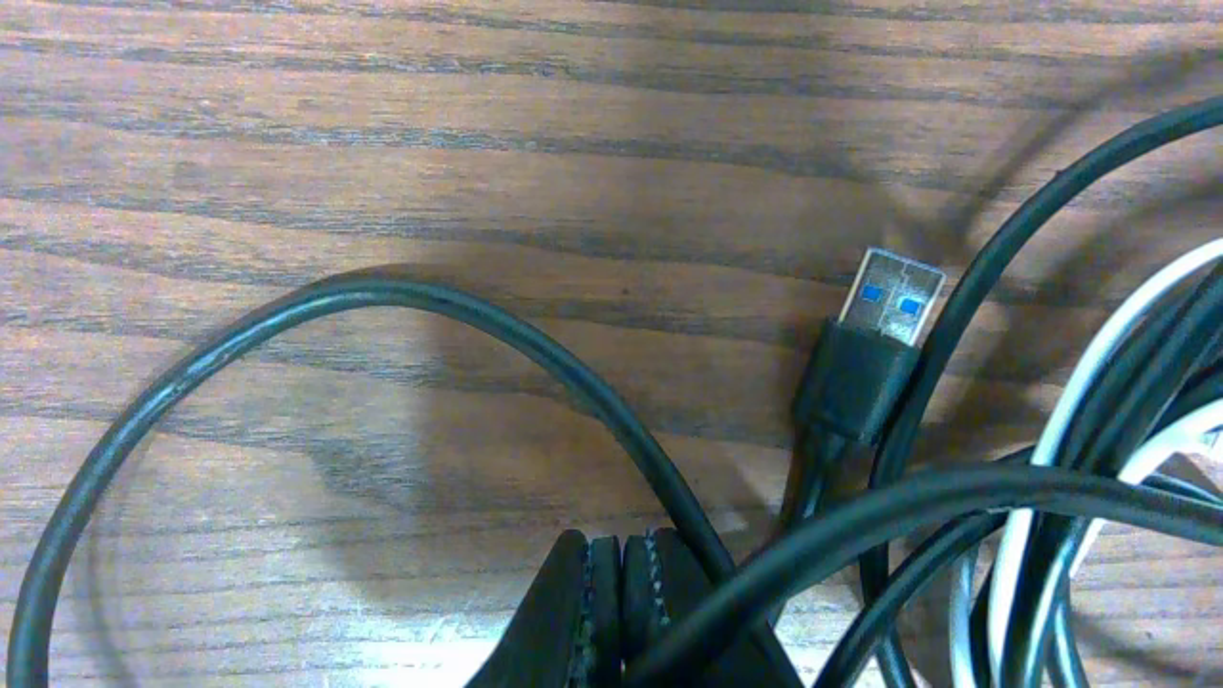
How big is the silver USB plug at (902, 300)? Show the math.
Physical span ≈ 1.3 cm
Opposite edges: (855, 282), (930, 312)
Apparent span = √((930 − 855)² + (312 − 282)²) = 81 px
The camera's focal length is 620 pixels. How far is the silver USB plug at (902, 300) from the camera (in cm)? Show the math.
Distance = focal length × physical span ÷ apparent span = 620 × 1.3 ÷ 81 = 10.0 cm
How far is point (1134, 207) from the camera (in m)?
0.111
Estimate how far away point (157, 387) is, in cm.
10.2
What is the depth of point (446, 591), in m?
0.108
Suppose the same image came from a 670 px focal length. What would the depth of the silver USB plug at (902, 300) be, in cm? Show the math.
Distance = focal length × physical span ÷ apparent span = 670 × 1.3 ÷ 81 = 10.8 cm
